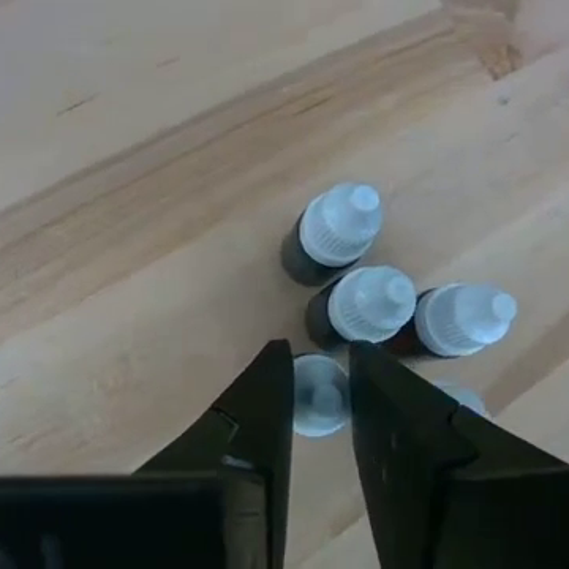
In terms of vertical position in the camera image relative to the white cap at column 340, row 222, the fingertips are further down.
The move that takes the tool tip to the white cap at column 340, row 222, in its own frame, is 0 cm right, 3 cm up and 1 cm forward.
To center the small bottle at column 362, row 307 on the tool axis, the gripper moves 1 cm right and 1 cm up.
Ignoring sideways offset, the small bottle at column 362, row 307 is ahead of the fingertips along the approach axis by 1 cm.
